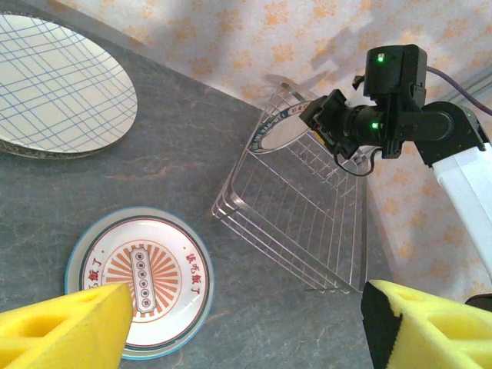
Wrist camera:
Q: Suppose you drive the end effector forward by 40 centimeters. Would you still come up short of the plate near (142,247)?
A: no
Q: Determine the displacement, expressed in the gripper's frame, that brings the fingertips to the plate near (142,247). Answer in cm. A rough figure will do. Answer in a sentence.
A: Move the gripper 15 centimeters left, 20 centimeters down and 28 centimeters forward.
